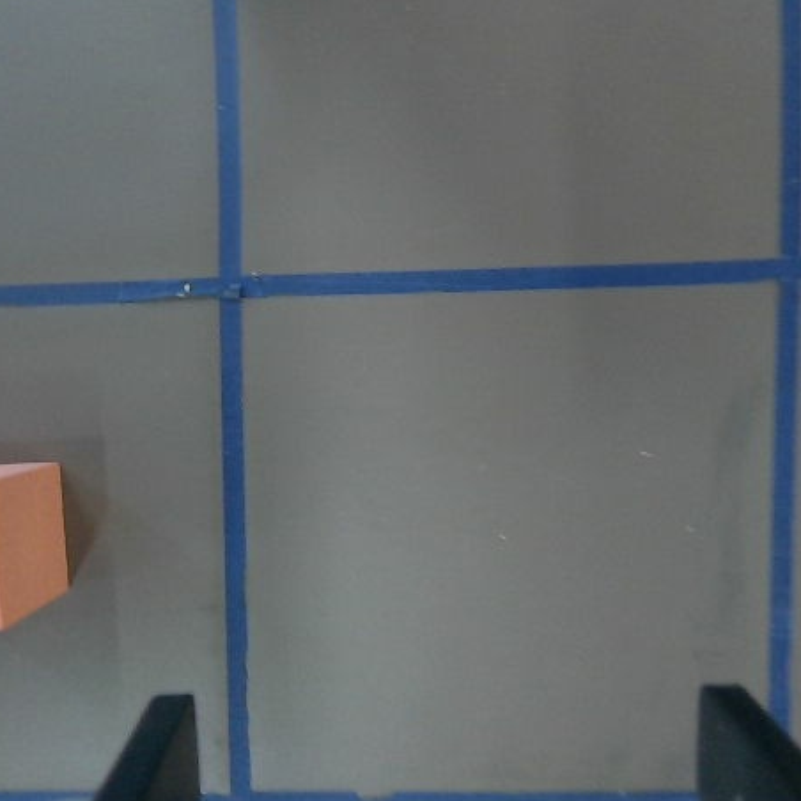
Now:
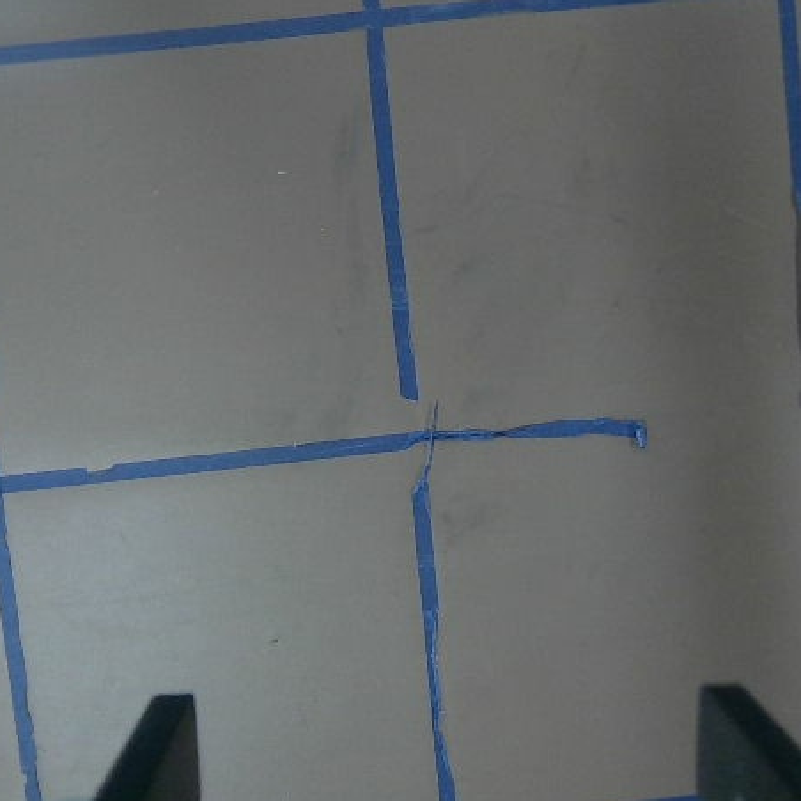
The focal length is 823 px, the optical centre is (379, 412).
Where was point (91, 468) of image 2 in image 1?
[363, 792]
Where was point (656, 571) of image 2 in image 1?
out of view
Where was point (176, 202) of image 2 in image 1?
[507, 480]
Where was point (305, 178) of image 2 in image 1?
[676, 463]
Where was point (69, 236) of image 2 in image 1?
[370, 510]
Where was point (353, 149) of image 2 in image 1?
[743, 432]
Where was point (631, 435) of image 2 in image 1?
out of view
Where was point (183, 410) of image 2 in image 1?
[488, 734]
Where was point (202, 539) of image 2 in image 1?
out of view
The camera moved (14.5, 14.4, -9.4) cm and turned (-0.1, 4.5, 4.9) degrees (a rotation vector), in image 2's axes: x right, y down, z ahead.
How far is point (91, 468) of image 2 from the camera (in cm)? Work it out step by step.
In image 1: (363, 792)
Lens distortion: small
Without the rotation = (363, 792) rotated by (0.1, -4.5, -4.9) degrees = (331, 794)
Parallax in y = 794 − 468 = 326 px
Pixels from centre = 794 − 412 = 382 px
Depth = (focal length × move down − pixels from centre × move ahead) ÷ parallax = (823 × 14.4 − 382 × (-9.4)) ÷ 326 = (11851.2 − (-3590.8)) ÷ 326 = 15442 ÷ 326 = 47.4 cm
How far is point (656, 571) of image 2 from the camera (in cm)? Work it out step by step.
In image 1: out of view, so can't triangulate
Estimated depth ≈ 48.7 cm
